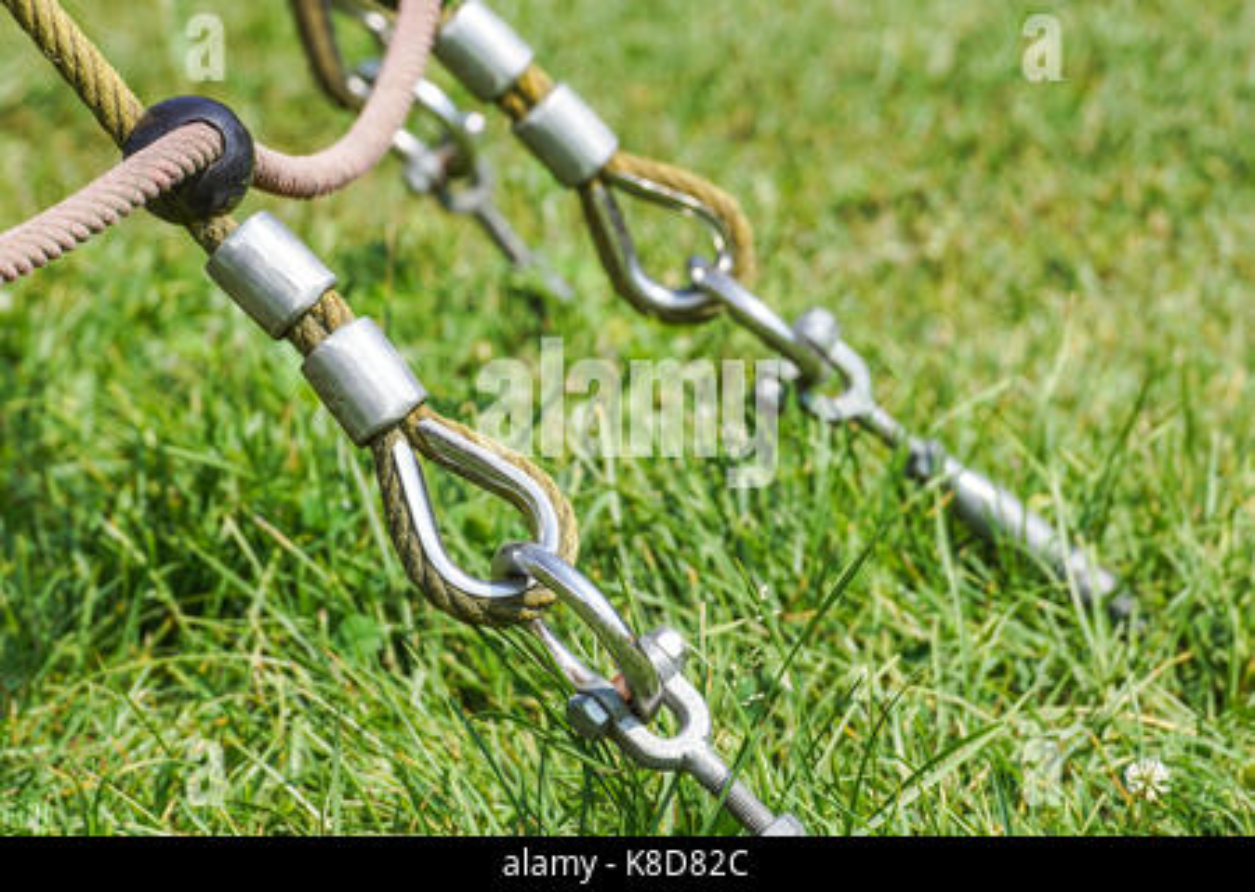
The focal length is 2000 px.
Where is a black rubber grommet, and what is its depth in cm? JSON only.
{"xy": [210, 179], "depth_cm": 67.9}
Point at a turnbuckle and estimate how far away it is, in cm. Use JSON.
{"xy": [924, 455], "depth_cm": 91.1}
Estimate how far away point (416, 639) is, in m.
0.889
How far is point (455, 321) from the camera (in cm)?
112.1
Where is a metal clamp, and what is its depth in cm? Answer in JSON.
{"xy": [269, 274], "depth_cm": 68.5}
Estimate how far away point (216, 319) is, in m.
1.149
